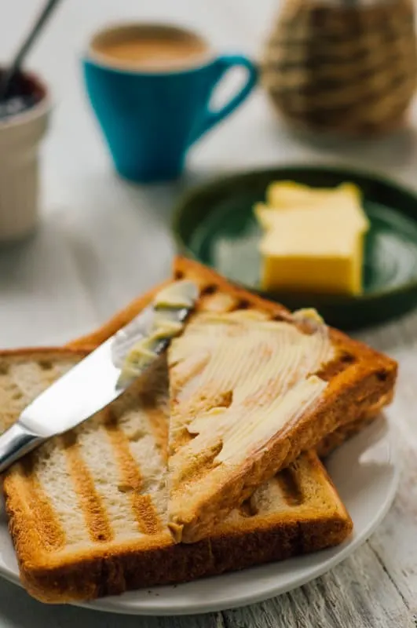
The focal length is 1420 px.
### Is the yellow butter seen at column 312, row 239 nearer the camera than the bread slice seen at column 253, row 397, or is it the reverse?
bread slice

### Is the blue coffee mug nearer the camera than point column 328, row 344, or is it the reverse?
point column 328, row 344

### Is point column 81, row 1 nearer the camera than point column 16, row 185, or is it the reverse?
point column 16, row 185

